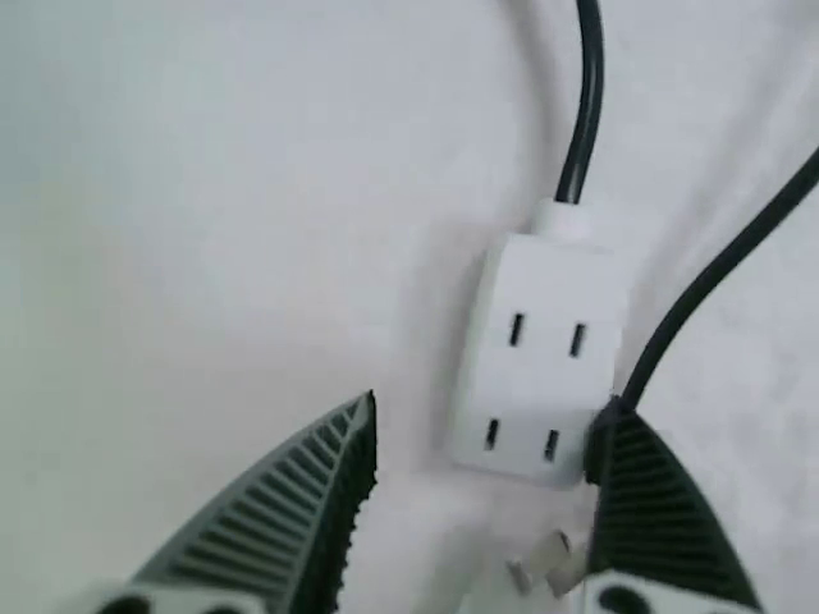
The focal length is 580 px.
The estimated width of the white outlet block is 3.3 centimetres.
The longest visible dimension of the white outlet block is 5.3 centimetres.
